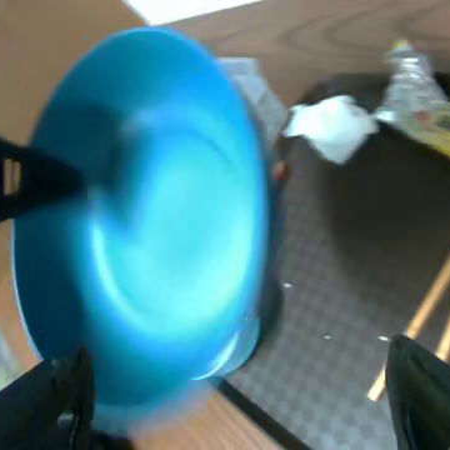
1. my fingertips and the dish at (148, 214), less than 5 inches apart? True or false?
false
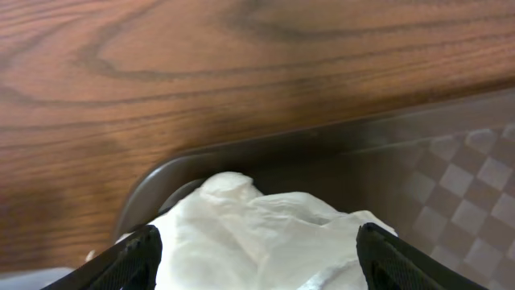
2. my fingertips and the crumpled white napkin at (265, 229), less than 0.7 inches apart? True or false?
false
